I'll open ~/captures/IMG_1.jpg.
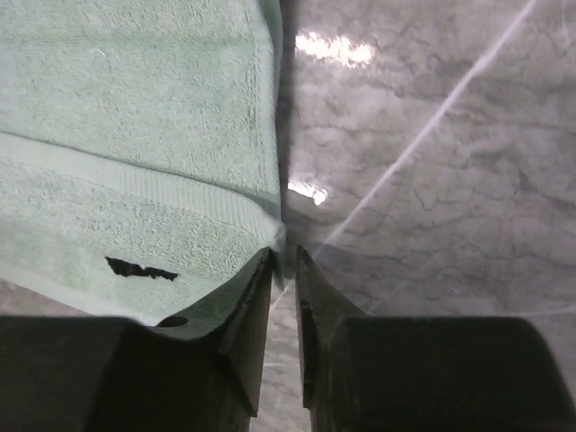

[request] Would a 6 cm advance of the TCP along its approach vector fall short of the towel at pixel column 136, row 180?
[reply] No
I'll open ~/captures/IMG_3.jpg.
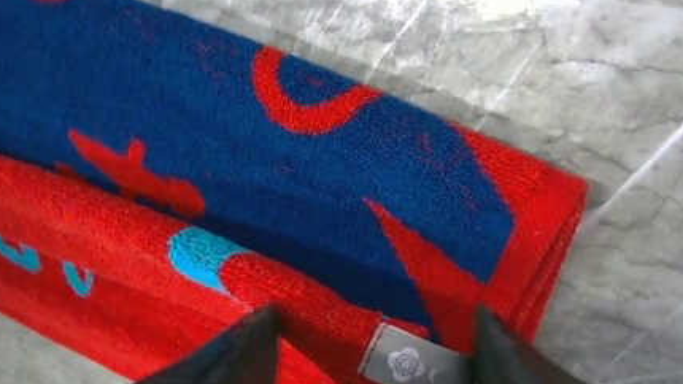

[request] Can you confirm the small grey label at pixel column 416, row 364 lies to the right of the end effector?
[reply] Yes
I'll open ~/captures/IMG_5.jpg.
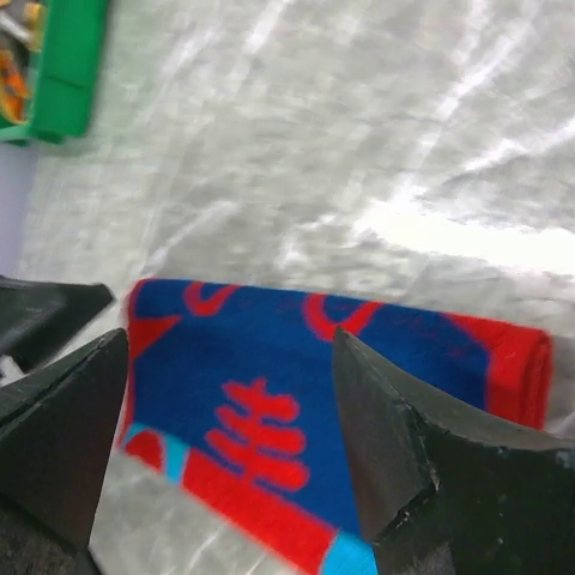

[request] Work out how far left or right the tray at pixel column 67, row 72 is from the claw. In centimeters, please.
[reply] That's 17.6 cm to the left.
